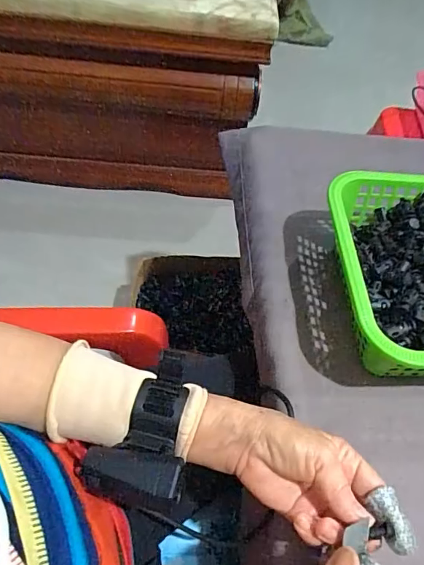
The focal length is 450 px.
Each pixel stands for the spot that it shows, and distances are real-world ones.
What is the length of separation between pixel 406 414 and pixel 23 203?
113.8cm

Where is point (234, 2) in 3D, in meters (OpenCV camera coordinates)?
(0.044, -0.530, 0.928)

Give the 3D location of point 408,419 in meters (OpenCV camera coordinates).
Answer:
(0.174, 0.122, 0.385)

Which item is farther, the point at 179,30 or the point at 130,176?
the point at 130,176

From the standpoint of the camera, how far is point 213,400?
33.0cm

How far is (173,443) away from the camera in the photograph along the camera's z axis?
31.5cm

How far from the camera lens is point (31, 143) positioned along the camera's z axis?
1167mm

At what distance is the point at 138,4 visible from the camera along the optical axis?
90.9 centimetres

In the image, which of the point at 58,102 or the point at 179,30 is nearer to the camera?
the point at 179,30

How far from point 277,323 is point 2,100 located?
94.1 centimetres

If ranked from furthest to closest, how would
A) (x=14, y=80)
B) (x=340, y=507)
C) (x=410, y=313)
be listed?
(x=14, y=80), (x=410, y=313), (x=340, y=507)

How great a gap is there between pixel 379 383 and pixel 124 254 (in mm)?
868

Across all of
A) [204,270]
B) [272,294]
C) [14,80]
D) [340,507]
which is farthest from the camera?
[14,80]

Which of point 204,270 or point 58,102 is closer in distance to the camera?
point 204,270

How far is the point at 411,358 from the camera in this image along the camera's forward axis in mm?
334

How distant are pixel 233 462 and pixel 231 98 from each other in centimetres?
92.3

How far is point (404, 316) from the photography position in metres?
0.37

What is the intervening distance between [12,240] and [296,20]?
1.35 m

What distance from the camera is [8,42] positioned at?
962 millimetres

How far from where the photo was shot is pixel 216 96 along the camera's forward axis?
105.9 centimetres

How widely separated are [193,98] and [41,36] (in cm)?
31.9

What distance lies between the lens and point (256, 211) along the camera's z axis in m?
0.55

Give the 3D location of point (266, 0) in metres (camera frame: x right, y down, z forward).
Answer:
(0.107, -0.541, 0.939)
